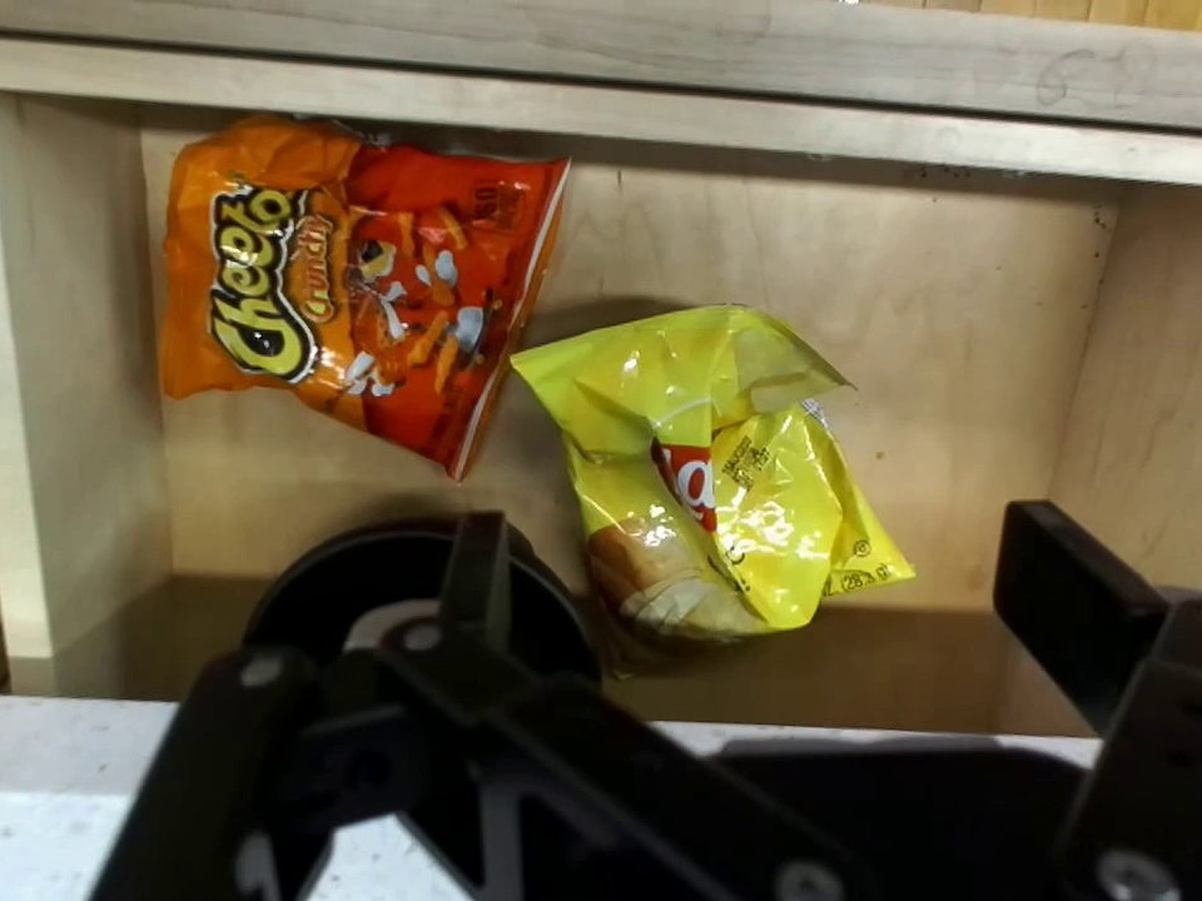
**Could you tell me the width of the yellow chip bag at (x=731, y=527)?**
10.0 centimeters

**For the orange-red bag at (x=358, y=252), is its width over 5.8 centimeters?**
Yes

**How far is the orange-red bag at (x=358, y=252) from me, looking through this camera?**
28.3 centimeters

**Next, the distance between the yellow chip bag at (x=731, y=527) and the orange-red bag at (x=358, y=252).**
16.5 centimeters

